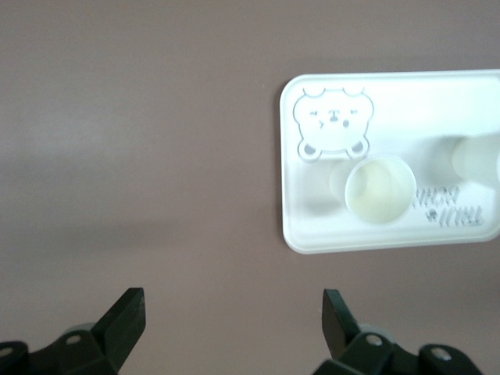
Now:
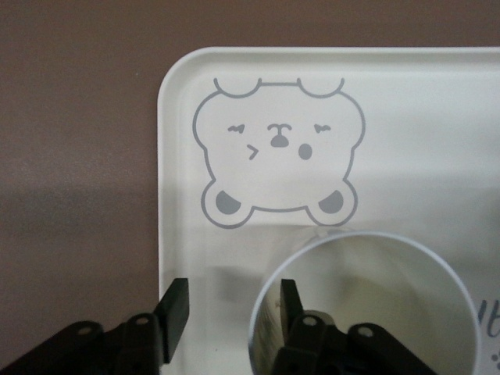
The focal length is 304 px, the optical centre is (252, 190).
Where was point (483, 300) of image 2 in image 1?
[423, 189]
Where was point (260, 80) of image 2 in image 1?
[325, 88]
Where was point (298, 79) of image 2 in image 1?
[343, 87]
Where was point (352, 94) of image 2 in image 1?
[368, 94]
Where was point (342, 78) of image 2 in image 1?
[364, 86]
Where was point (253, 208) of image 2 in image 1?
[321, 151]
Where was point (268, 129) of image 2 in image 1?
[328, 113]
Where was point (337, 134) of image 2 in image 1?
[361, 114]
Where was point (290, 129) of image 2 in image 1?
[338, 112]
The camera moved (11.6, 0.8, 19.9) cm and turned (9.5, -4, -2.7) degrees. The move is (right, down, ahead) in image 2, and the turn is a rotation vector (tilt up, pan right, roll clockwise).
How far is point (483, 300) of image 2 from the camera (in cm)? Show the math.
Match in image 1: (423, 189)
Lens distortion: small
With the camera's turn undone = (423, 189) rotated by (-9.5, 4, 2.7) degrees = (454, 250)
Shift in y = 250 - 300 = -50 px
Pixels from centre = 250 - 190 = 60 px
Depth = (focal length × move down - pixels from centre × move ahead) / shift = (304 × 0.8 - 60 × 19.9) / (-50) = (243.2 - 1194) / (-50) = -950.8 / (-50) = 19.0 cm
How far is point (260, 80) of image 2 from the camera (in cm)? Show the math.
Match in image 1: (325, 88)
Lens distortion: small
With the camera's turn undone = (325, 88) rotated by (-9.5, 4, 2.7) degrees = (348, 144)
Shift in x = 348 - 260 = 88 px
Pixels from centre = 348 - 252 = 96 px
Depth = (focal length × move right - pixels from centre × move ahead) / shift = (304 × 11.6 - 96 × 19.9) / 88 = (3526.4 - 1910.4) / 88 = 1616 / 88 = 18.4 cm
